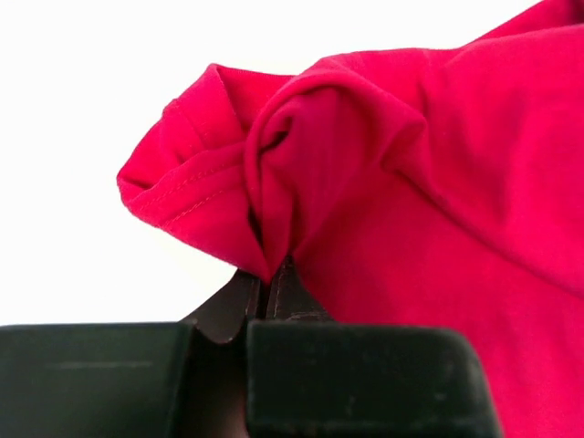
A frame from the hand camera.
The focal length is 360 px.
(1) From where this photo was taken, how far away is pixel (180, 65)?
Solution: About 182 millimetres from the camera.
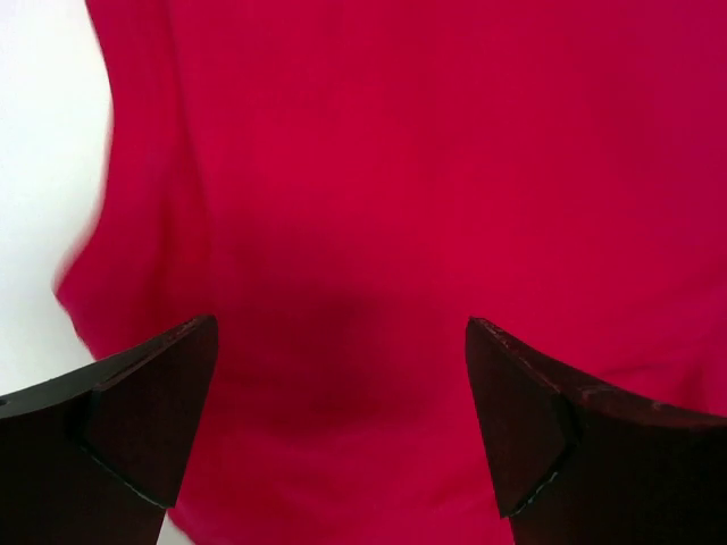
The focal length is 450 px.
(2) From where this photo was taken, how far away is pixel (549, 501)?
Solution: About 84 millimetres from the camera.
